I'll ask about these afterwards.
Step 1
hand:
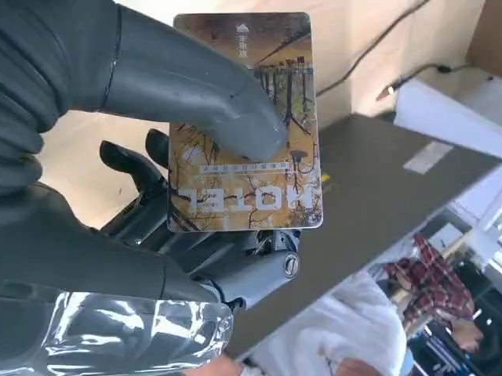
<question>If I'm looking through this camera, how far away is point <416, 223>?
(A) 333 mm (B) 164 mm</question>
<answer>(A)</answer>
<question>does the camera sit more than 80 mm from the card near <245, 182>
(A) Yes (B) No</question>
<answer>(A)</answer>
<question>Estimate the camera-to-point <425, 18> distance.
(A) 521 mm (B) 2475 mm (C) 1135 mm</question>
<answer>(A)</answer>
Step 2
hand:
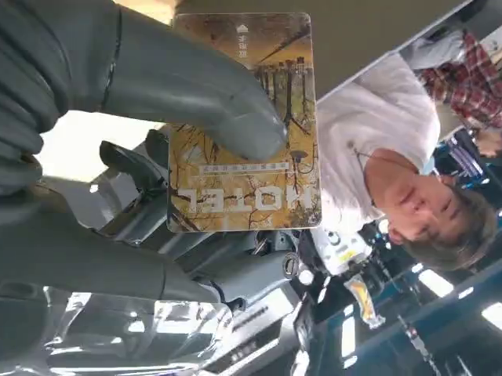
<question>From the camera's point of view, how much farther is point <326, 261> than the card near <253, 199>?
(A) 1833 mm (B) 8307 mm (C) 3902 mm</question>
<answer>(A)</answer>
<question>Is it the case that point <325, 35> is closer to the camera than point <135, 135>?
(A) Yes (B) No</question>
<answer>(A)</answer>
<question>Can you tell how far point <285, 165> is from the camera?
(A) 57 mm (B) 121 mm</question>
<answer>(B)</answer>
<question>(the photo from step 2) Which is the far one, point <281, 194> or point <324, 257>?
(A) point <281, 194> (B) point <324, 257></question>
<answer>(B)</answer>
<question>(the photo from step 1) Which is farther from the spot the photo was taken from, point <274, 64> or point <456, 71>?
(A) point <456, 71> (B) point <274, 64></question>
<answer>(A)</answer>
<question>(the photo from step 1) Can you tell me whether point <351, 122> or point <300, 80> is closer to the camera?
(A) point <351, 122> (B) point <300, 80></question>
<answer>(B)</answer>
